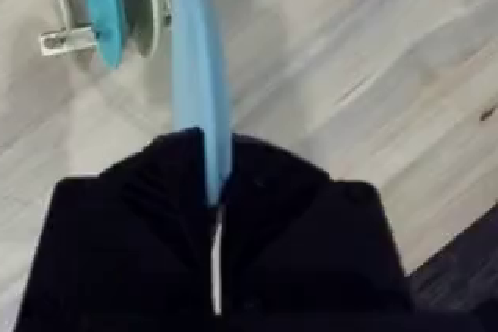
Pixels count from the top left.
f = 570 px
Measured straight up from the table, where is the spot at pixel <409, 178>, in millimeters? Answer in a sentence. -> Its height is 0mm.
